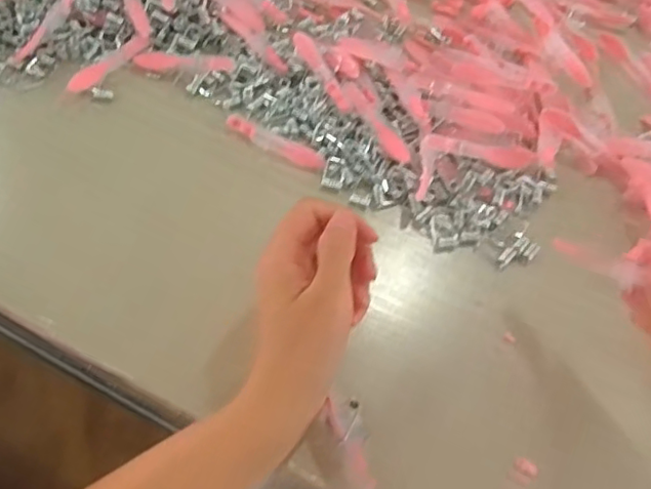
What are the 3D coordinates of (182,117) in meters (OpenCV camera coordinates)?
(-0.110, -0.098, 0.454)

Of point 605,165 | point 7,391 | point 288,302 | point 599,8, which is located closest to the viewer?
point 288,302

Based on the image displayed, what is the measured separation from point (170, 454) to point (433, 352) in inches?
6.68

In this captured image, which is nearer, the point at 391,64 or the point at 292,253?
the point at 292,253

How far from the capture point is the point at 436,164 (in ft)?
1.42

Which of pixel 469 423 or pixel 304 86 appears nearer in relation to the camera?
pixel 469 423

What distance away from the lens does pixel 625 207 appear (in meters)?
0.45

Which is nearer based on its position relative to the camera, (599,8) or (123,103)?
(123,103)

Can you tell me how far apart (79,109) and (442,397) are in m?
0.32

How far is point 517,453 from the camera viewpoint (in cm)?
35.8

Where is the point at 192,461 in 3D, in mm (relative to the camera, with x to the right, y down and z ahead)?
(-65, 105, 293)

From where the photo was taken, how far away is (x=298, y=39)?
46.5 cm

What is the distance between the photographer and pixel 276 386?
0.30 m

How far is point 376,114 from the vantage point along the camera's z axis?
446 millimetres

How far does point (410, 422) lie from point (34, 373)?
89.3 cm

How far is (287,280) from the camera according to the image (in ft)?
1.02

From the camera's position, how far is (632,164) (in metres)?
0.46

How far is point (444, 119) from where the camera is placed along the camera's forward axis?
0.46 m

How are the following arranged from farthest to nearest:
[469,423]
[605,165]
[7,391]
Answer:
1. [7,391]
2. [605,165]
3. [469,423]

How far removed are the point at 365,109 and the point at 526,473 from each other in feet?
0.84

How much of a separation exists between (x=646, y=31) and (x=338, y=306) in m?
0.44

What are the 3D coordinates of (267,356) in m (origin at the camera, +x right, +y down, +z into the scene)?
(-0.030, 0.057, 0.310)

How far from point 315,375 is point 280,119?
214 mm
